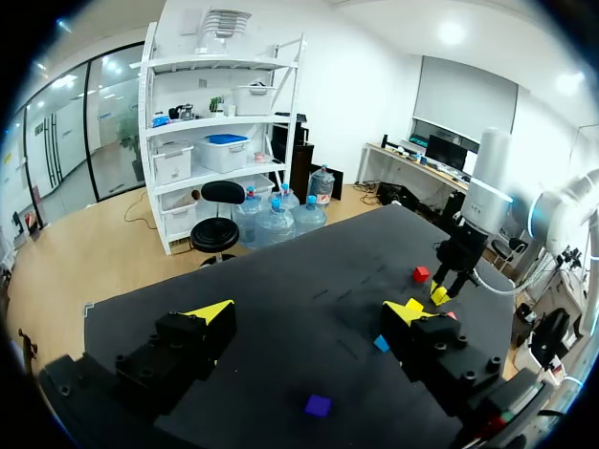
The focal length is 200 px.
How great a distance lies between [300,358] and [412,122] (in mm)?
3423

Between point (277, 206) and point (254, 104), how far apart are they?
75.8 centimetres

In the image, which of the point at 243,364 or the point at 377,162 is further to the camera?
the point at 377,162

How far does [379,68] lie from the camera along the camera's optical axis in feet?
6.210

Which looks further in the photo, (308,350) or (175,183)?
(175,183)

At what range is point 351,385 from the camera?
237 millimetres

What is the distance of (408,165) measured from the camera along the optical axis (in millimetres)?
2636

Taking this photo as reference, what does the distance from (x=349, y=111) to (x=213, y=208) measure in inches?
74.72

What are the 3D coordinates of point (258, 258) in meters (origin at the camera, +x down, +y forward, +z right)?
(0.080, 0.469, -0.097)

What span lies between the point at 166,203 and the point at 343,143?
210.0cm

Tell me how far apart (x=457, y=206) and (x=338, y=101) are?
1.815 m

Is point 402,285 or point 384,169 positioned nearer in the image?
point 402,285

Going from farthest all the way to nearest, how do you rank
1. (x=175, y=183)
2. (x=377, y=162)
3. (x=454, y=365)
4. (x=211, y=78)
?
(x=377, y=162), (x=211, y=78), (x=175, y=183), (x=454, y=365)

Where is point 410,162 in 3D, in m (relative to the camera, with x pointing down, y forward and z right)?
(-0.746, 2.059, 1.304)

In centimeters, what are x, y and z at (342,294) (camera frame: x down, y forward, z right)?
(14.9, 40.3, 9.0)

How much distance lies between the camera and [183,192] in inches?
54.57

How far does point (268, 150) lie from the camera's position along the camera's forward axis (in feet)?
6.094

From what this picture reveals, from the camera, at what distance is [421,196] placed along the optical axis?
8.390 ft

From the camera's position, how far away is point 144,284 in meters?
1.109

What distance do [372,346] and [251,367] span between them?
0.216 m

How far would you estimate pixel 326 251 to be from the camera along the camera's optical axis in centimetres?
51.9

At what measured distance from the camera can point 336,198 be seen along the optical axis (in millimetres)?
2405

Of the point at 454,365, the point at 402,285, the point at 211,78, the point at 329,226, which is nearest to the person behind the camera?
the point at 454,365
